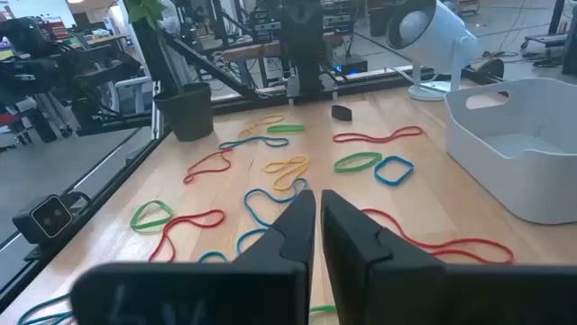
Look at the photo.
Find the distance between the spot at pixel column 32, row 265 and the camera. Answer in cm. ~33.9 centimeters
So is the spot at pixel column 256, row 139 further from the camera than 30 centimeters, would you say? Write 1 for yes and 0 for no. 1
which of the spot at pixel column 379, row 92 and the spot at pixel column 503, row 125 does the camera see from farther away the spot at pixel column 379, row 92
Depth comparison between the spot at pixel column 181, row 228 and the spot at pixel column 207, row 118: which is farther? the spot at pixel column 207, row 118
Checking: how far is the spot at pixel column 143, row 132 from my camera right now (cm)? ~72.2 centimeters
